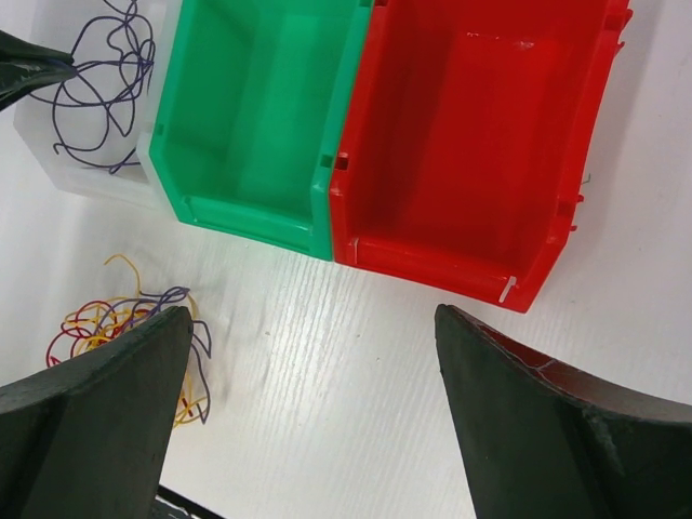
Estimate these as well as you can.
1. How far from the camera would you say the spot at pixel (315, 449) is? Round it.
34 centimetres
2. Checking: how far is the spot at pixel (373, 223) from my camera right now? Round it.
33 centimetres
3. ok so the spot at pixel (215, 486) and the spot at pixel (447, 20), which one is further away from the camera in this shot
the spot at pixel (215, 486)
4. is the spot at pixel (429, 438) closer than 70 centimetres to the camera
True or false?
true
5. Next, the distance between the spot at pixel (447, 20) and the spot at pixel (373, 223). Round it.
14 centimetres
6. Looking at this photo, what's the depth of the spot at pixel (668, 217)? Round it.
29 centimetres
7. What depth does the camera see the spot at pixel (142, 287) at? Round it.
38 centimetres
